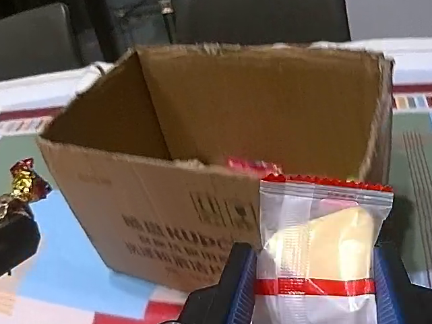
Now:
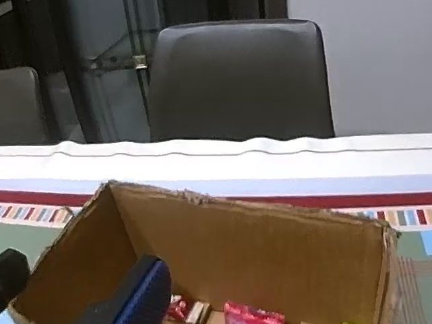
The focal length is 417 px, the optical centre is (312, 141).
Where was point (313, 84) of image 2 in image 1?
[331, 6]
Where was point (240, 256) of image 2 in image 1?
[253, 105]
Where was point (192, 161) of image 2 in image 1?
hidden
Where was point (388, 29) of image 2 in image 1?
out of view
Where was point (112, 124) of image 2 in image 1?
hidden
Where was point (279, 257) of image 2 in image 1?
[287, 101]
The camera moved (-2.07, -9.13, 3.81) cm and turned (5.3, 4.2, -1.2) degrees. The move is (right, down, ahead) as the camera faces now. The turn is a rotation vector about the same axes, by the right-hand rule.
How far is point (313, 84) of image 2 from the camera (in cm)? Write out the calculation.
Same point in image 1: (331, 6)
Lens distortion: too large to triangulate
Depth: about 83.2 cm
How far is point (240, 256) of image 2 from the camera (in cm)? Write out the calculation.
Same point in image 1: (253, 105)
Lens distortion: too large to triangulate
Depth: about 32.1 cm
